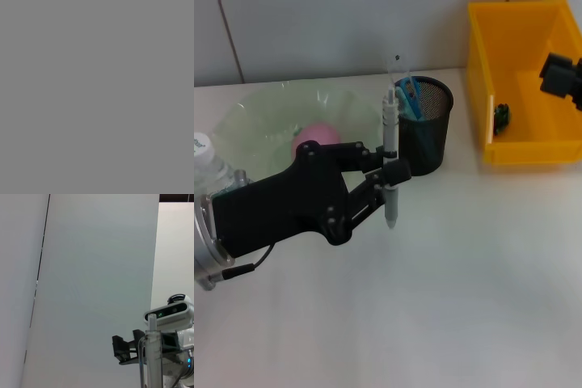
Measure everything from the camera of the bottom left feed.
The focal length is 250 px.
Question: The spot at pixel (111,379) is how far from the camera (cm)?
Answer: 78.1 cm

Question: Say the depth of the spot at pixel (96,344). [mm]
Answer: 809 mm

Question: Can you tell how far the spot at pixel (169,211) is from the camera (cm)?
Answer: 303.3 cm

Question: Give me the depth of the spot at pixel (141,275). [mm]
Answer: 829 mm

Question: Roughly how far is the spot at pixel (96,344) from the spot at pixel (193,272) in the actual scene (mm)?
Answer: 2330 mm

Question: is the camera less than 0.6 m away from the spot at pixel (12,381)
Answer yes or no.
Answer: no

